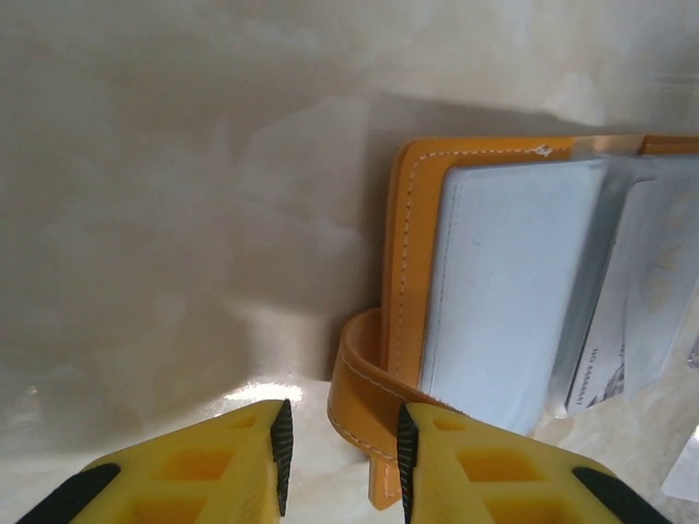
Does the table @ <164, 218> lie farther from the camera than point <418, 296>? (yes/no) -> No
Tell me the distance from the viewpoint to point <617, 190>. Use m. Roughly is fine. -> Roughly 0.12 m.
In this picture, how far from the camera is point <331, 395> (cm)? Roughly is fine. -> I'd say 10 cm.
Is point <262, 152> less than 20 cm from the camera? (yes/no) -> Yes
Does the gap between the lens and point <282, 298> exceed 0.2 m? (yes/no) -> No
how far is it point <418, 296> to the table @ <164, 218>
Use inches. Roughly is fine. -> It comes to 2 in.
